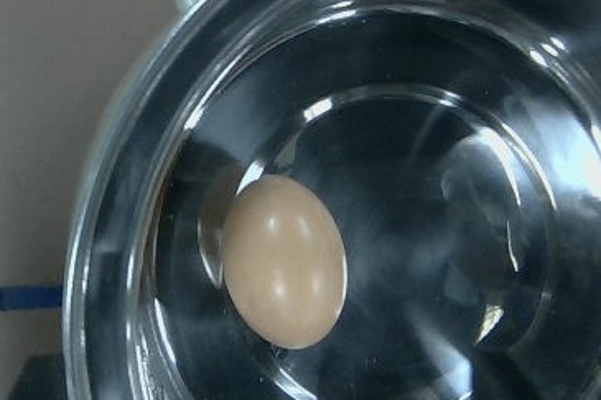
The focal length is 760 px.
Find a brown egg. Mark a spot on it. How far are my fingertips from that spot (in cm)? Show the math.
Where the fingertips would meet: pixel (262, 382), depth ≈ 16.0 cm
Brown egg: pixel (282, 247), depth ≈ 26.8 cm
Forward = object depth − fingertip depth = 26.8 − 16.0 = 10.8 cm
Right of the fingertips ≈ 1.5 cm
Down from the fingertips ≈ -0.8 cm
Distance = √(forward² + right² + down²) = √(10.8² + 1.5² + (-0.8)²) = 10.9 cm
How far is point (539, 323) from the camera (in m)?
0.30
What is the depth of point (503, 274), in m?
0.30
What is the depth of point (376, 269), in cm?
29.9
